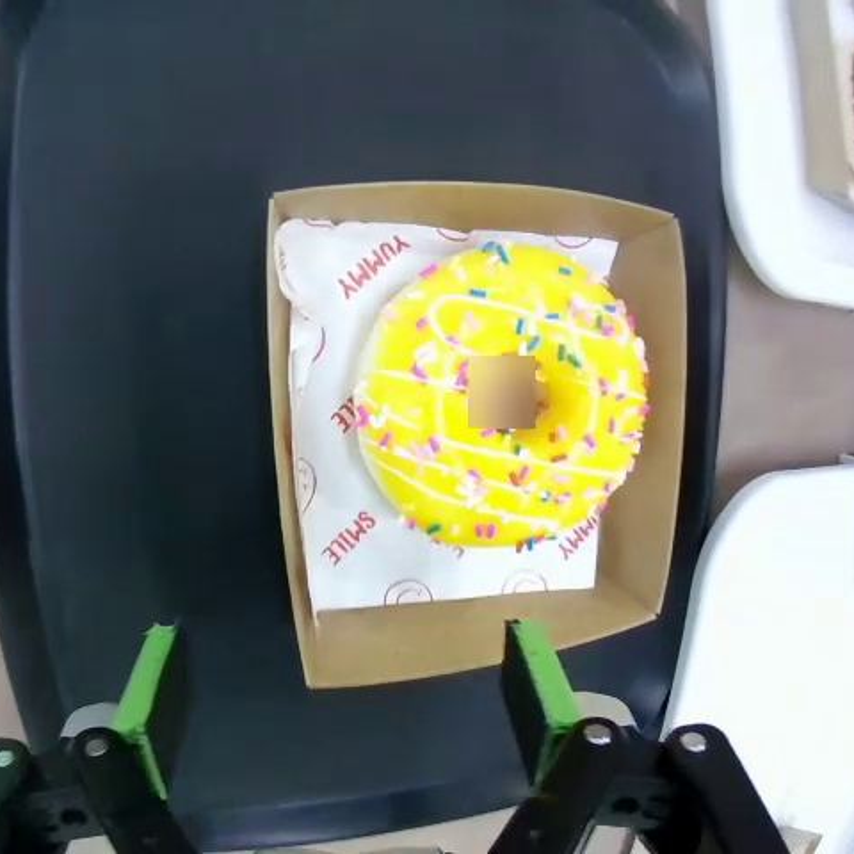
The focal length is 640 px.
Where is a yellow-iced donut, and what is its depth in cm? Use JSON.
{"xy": [531, 472], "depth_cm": 18.1}
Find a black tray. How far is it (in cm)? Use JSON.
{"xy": [121, 356], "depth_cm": 18.8}
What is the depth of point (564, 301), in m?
0.175
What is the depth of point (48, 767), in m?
0.084
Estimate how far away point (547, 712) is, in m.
0.102
